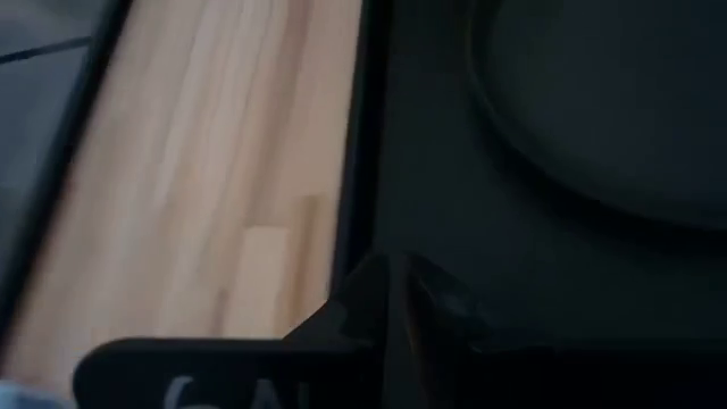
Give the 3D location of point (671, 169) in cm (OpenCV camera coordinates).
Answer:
(17.2, -2.2, 20.4)

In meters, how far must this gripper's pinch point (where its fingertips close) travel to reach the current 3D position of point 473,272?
0.131

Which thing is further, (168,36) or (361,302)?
(168,36)

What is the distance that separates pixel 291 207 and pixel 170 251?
11.8 cm

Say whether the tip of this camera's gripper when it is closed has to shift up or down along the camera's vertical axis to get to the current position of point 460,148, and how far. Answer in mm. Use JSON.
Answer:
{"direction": "up", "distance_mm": 61}

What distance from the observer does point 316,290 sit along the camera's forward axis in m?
0.257

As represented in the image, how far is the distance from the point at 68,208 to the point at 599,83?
1.585ft

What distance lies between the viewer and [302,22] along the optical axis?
346 millimetres

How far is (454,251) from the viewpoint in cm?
23.4

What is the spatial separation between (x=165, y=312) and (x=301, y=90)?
0.216 metres

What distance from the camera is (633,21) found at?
0.778ft

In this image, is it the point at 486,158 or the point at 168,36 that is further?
the point at 168,36

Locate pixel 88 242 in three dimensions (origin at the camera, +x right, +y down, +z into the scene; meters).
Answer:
(-0.267, 0.032, 0.350)

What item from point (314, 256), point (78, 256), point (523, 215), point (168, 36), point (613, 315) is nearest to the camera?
point (613, 315)

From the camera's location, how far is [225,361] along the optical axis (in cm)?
3.3

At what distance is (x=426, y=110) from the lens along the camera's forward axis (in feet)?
0.892

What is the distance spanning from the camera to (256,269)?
27.9 centimetres

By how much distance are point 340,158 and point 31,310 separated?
33.5 centimetres

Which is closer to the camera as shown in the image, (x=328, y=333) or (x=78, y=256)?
(x=328, y=333)

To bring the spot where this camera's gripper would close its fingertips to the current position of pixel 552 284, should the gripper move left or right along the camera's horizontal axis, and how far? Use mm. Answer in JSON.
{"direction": "right", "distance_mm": 97}

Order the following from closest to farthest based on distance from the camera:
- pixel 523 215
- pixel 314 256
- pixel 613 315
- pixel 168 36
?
pixel 613 315 → pixel 523 215 → pixel 314 256 → pixel 168 36

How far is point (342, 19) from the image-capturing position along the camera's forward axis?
0.329m

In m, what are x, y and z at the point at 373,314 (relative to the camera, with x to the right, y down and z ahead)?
(0.001, 0.020, 0.068)

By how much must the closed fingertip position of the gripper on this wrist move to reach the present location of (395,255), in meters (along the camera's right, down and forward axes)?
(0.010, 0.012, 0.137)

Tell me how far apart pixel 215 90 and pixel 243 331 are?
0.230 meters

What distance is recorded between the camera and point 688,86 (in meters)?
0.214

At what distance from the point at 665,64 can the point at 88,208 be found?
491mm
